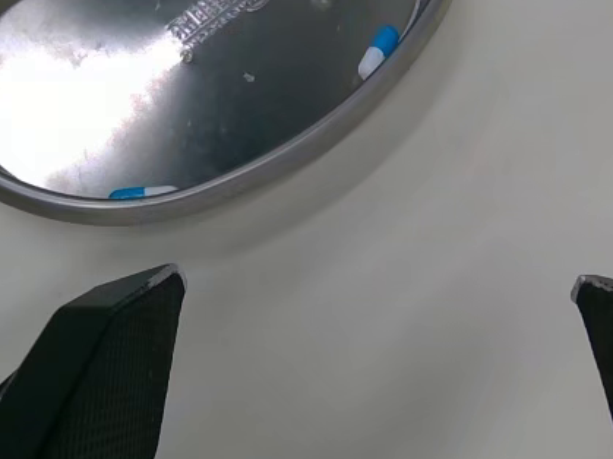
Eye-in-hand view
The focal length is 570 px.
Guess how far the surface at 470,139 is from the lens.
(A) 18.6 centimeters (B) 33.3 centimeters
A
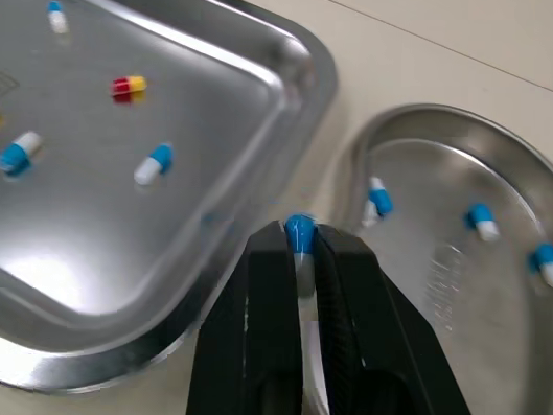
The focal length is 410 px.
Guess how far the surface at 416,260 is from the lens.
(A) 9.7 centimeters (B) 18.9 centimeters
B
